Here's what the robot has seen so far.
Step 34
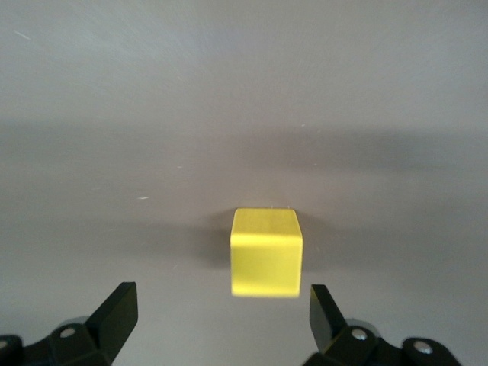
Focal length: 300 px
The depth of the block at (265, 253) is 197 millimeters.
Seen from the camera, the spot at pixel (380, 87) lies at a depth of 209 millimeters.
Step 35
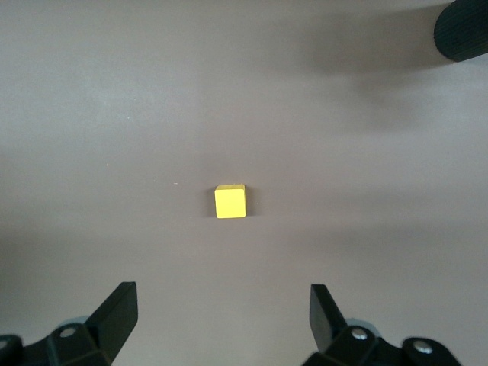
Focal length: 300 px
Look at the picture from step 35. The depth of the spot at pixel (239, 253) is 562 millimeters.
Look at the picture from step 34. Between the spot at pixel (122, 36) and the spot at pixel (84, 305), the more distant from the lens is the spot at pixel (84, 305).
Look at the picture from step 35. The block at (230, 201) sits 495 millimeters from the camera.
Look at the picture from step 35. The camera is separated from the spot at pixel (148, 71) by 511 millimeters.
